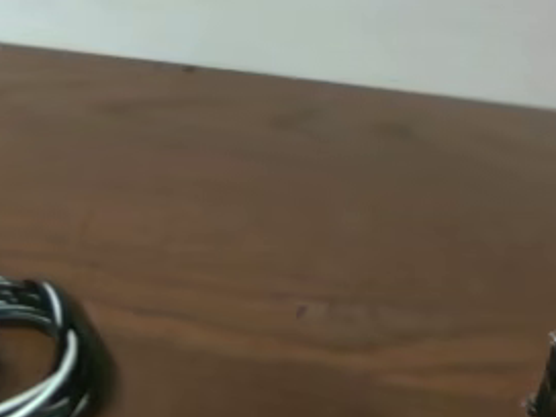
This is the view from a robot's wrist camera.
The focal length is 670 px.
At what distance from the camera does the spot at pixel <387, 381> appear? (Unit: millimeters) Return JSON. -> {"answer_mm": 325}
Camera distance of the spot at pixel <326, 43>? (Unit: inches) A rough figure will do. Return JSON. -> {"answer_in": 23}
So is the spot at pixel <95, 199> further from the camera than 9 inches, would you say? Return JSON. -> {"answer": true}
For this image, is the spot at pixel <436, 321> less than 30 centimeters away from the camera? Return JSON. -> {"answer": false}
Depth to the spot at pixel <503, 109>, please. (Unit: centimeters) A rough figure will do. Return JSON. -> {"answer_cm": 61}
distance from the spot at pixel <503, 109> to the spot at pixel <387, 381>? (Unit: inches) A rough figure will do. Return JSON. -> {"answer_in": 14}
